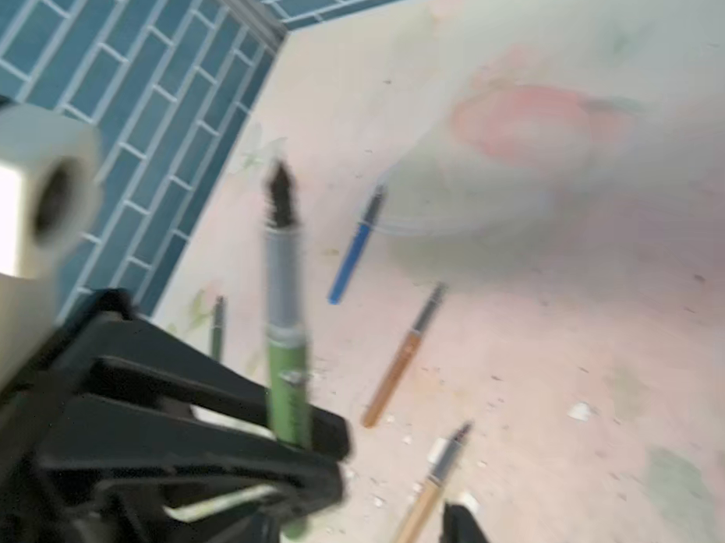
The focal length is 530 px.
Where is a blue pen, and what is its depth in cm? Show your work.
Pixel: (373, 213)
Endpoints: (331, 304), (383, 187)
Apparent size = √((383 − 331)² + (304 − 187)²) = 128 px
True size ≈ 12.3 cm
Distance from the camera = focal length × true size ÷ apparent size = 530 × 12.3 ÷ 128 = 50.9 cm
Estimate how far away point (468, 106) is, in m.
0.516
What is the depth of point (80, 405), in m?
0.136
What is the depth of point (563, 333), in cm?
36.3
